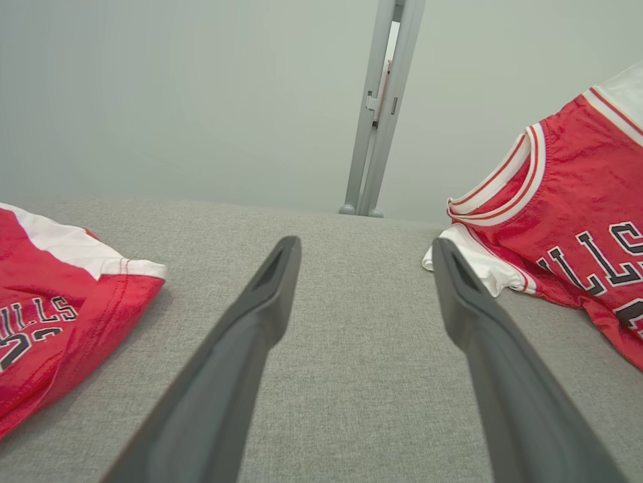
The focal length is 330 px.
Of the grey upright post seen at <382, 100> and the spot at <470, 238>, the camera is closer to the spot at <470, 238>.
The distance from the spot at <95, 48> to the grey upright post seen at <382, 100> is 0.54 m.
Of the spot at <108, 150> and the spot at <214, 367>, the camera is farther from the spot at <108, 150>.
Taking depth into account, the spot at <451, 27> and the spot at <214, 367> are 0.74 m apart.
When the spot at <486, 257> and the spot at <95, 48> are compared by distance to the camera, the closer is the spot at <486, 257>.
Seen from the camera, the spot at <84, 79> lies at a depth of 0.62 m.
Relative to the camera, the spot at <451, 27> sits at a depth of 0.59 m.
